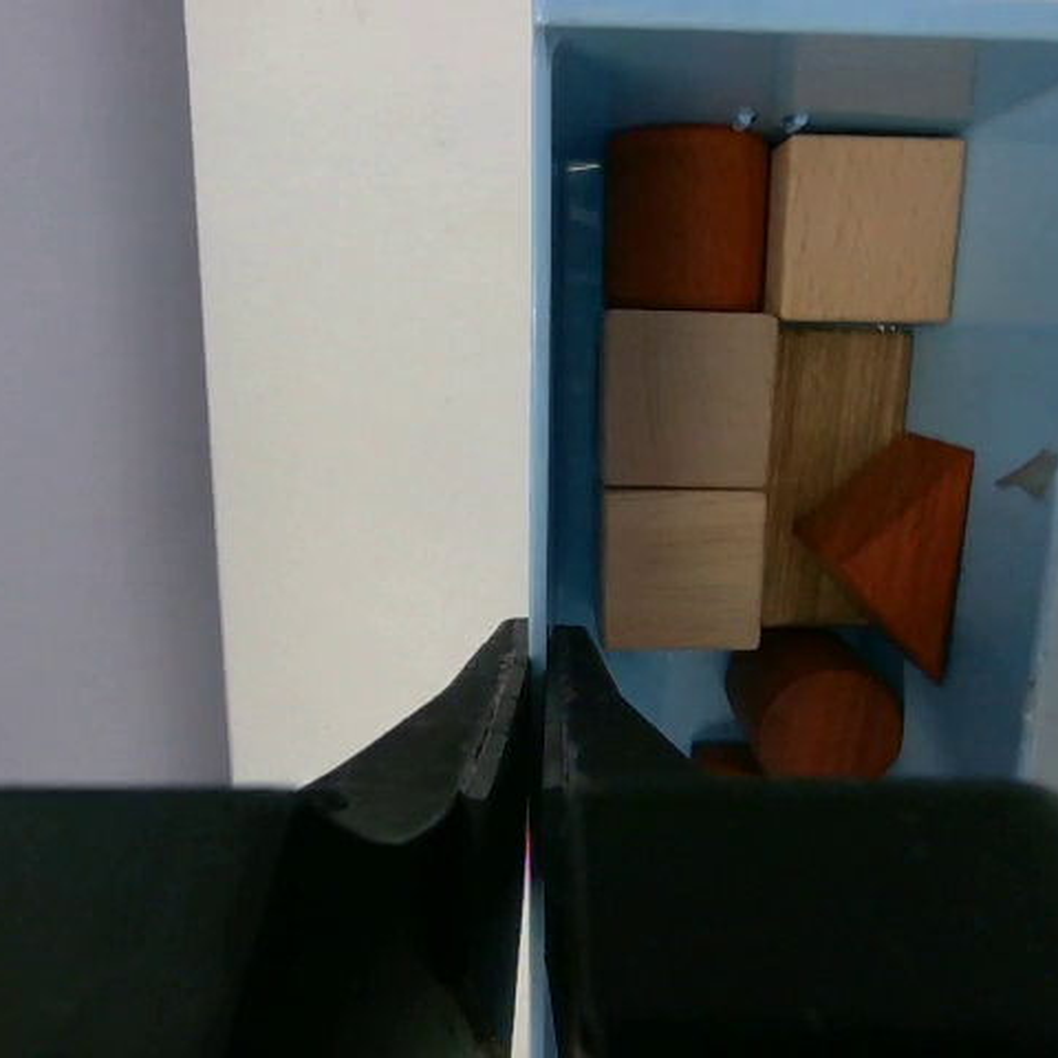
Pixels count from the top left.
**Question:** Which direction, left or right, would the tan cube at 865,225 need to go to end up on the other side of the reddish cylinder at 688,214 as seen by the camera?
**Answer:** Left

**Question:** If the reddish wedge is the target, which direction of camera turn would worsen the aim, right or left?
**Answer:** Left

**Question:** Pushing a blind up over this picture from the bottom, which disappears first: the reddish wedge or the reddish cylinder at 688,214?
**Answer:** The reddish wedge

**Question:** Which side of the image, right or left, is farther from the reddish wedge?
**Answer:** Left

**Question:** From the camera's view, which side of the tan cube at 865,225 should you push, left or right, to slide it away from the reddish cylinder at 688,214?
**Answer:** Left

